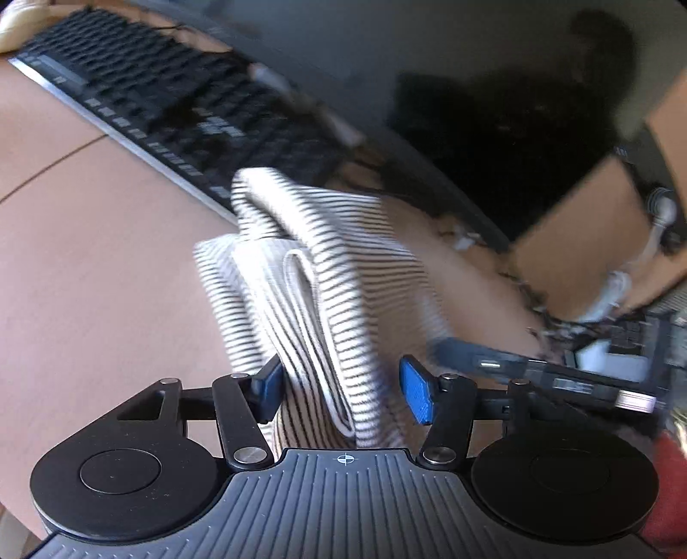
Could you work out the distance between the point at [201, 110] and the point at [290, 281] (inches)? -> 7.6 in or so.
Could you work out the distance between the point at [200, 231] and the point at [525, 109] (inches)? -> 10.7 in or so.
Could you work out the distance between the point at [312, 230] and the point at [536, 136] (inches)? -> 8.4 in or so.
